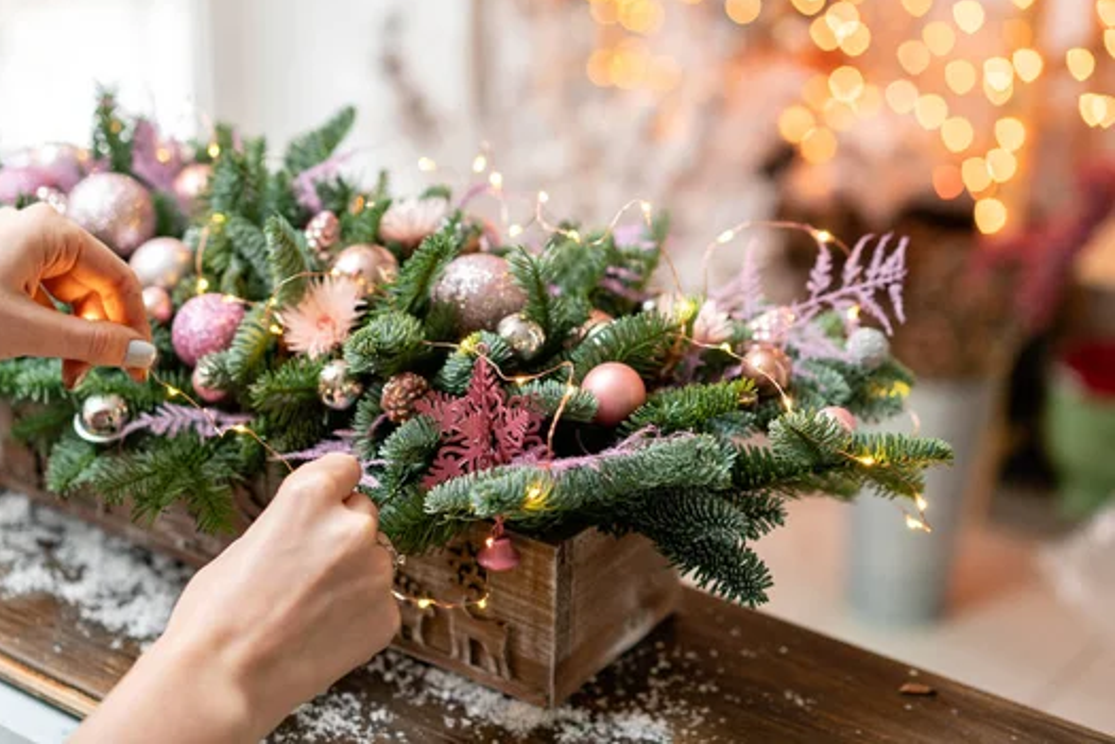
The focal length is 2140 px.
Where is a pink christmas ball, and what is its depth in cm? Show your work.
Position in the image: (113, 211)
Opposite edges: (75, 188), (153, 234)
Apparent size = √((153 − 75)² + (234 − 188)²) = 91 px
Real size ≈ 6.2 cm
Depth = focal length × real size ÷ apparent size = 2140 × 6.2 ÷ 91 = 145.8 cm
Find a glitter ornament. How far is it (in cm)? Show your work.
Position in the image: (478, 292)
Opposite edges: (440, 277), (523, 307)
Apparent size = √((523 − 440)² + (307 − 277)²) = 88 px
Real size ≈ 5.4 cm
Depth = focal length × real size ÷ apparent size = 2140 × 5.4 ÷ 88 = 131.3 cm
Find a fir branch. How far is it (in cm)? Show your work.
Position in the image: (691, 407)
Opposite edges: (625, 424), (755, 390)
Apparent size = √((755 − 625)² + (424 − 390)²) = 134 px
Real size ≈ 7.8 cm
Depth = focal length × real size ÷ apparent size = 2140 × 7.8 ÷ 134 = 124.6 cm
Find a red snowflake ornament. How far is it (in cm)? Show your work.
Position in the image: (483, 428)
Opposite edges: (442, 438), (538, 411)
Apparent size = √((538 − 442)² + (438 − 411)²) = 100 px
Real size ≈ 5.7 cm
Depth = focal length × real size ÷ apparent size = 2140 × 5.7 ÷ 100 = 122.0 cm
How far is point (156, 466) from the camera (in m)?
1.305
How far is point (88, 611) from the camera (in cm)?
135.6
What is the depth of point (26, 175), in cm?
149.6
